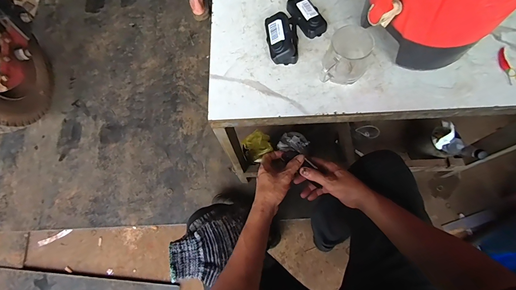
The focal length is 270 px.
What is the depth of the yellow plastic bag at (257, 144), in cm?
96.5
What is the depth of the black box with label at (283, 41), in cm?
57.5
